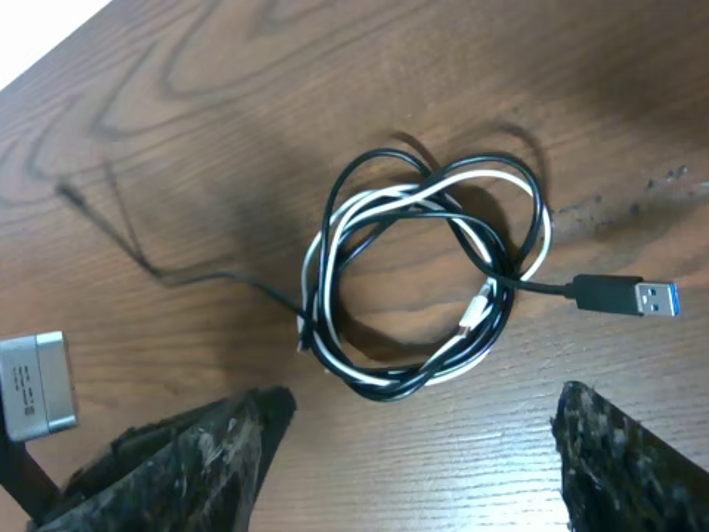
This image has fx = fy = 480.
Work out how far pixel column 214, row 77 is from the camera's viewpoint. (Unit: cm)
Roughly 37.0 cm from the viewpoint.
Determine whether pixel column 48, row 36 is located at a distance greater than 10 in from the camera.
Yes.
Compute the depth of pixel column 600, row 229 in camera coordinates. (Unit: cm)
I'd estimate 22.8 cm.
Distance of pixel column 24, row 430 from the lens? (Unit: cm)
20.1 cm, roughly.
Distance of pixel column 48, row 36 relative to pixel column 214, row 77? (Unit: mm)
Around 214 mm.
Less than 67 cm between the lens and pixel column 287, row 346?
Yes.
